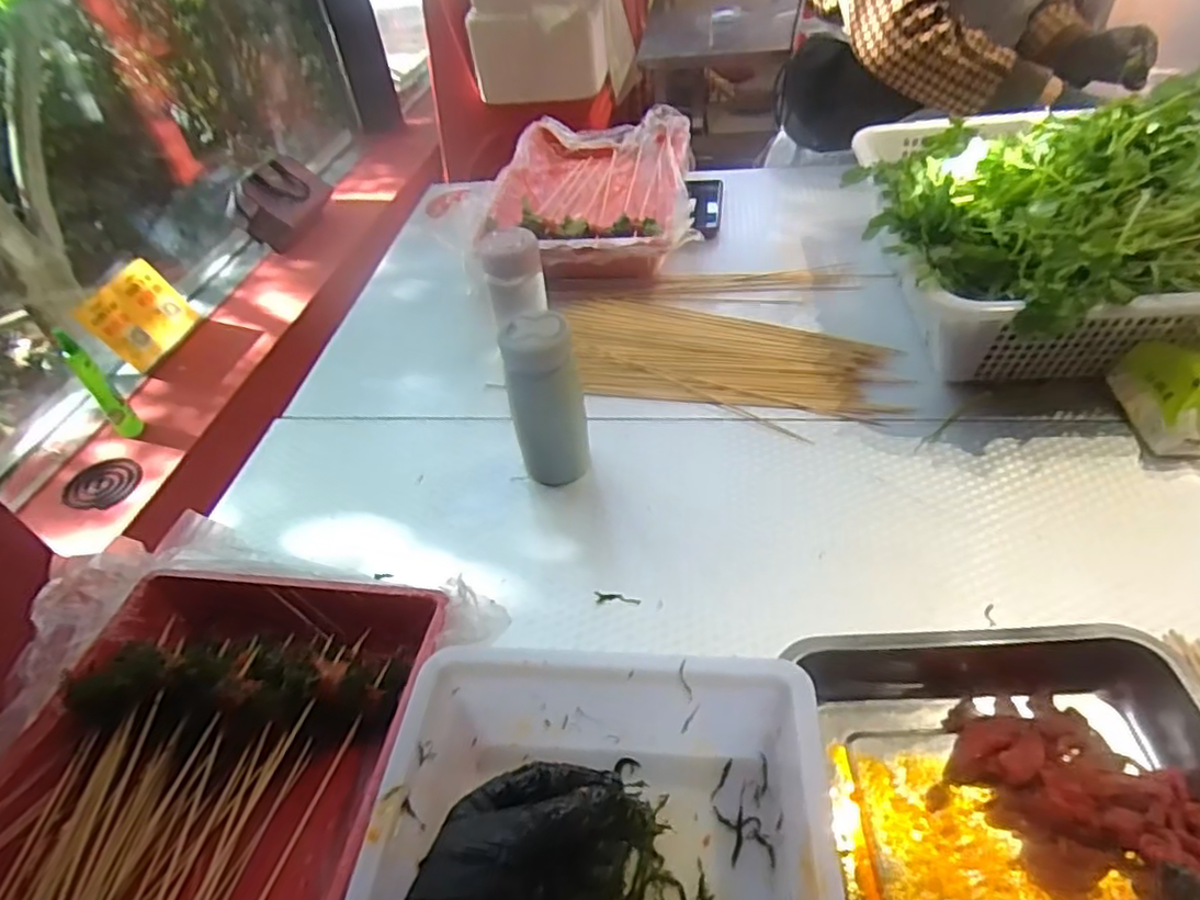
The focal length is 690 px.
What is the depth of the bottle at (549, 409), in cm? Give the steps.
Edge pixels: (526, 313), (563, 486)
Actual size ≈ 16.3 cm
Size in the image = √((563 - 526)² + (486 - 313)²) = 177 px
Depth = focal length · actual size / size in the image = 690 · 16.3 / 177 = 63.5 cm
